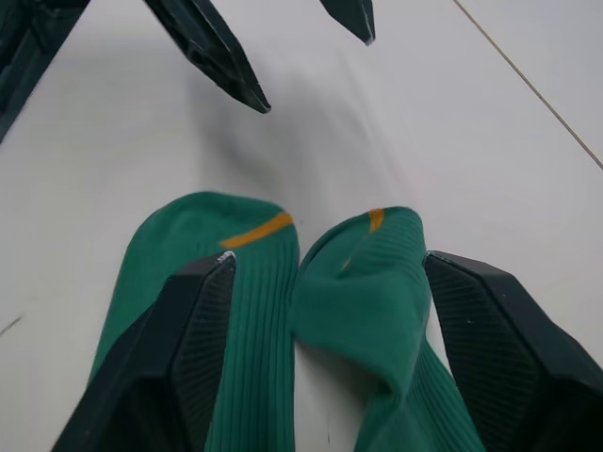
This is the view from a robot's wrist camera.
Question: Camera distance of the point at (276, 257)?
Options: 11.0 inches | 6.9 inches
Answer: 6.9 inches

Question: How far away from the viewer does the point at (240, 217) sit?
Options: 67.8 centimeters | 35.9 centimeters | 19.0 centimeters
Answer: 19.0 centimeters

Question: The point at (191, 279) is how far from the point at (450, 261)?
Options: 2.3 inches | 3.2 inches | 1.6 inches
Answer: 2.3 inches

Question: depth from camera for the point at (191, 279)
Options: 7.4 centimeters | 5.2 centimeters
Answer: 7.4 centimeters

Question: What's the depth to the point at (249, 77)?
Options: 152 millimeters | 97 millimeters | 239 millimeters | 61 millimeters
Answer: 152 millimeters

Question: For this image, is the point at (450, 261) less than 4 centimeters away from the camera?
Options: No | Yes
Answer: No

